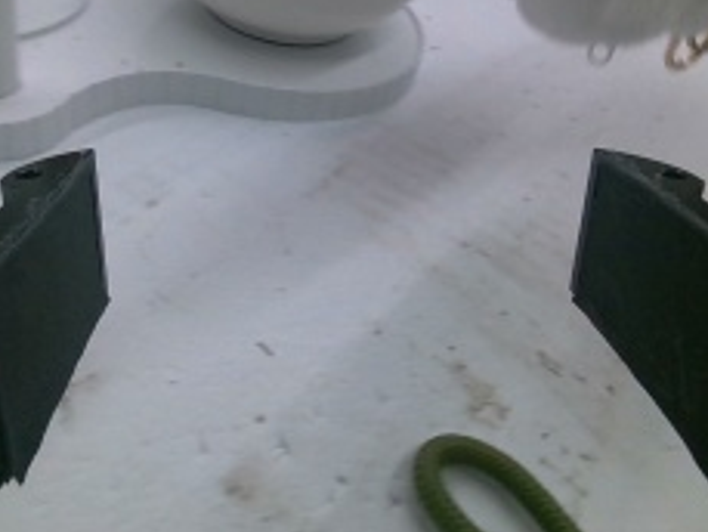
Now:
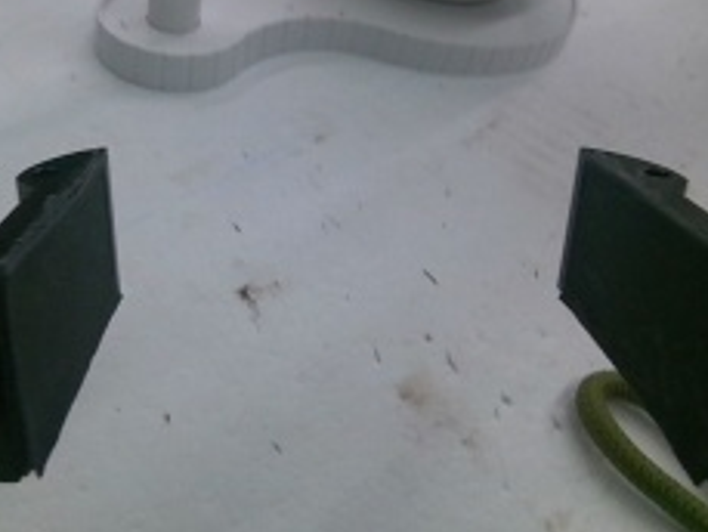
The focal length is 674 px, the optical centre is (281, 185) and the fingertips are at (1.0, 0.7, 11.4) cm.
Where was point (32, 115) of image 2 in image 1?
out of view
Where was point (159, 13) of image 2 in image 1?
out of view
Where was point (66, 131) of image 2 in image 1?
out of view
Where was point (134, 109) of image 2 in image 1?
out of view
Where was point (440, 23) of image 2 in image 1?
[285, 68]
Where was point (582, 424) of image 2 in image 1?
[418, 498]
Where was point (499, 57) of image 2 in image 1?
[345, 99]
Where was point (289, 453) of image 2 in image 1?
out of view
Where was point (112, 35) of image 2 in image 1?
out of view
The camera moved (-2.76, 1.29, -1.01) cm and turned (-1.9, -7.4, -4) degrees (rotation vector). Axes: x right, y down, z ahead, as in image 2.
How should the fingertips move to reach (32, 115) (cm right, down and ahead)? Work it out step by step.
In image 1: out of view, so can't triangulate
Depth by eye ~ 22.4 cm
Right of the camera = (x - centre x) * depth / focal length = (32 - 281) * 22.4 / 674 = -8.3 cm
Down from the camera = (y - centre y) * depth / focal length = (115 - 185) * 22.4 / 674 = -2.3 cm
Offset = (right, down, depth) - fingertips = (-8.3, -2.3, 22.4) - (1.0, 0.7, 11.4) = (-9.3, -3.0, 11.0) cm
Is that point where the fingertips would close? no
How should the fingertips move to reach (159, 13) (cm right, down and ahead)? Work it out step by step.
In image 1: out of view, so can't triangulate
Depth by eye ~ 24.9 cm
Right of the camera = (x - centre x) * depth / focal length = (159 - 281) * 24.9 / 674 = -4.5 cm
Down from the camera = (y - centre y) * depth / focal length = (13 - 185) * 24.9 / 674 = -6.4 cm
Offset = (right, down, depth) - fingertips = (-4.5, -6.4, 24.9) - (1.0, 0.7, 11.4) = (-5.5, -7.1, 13.5) cm
Is that point where the fingertips would close? no
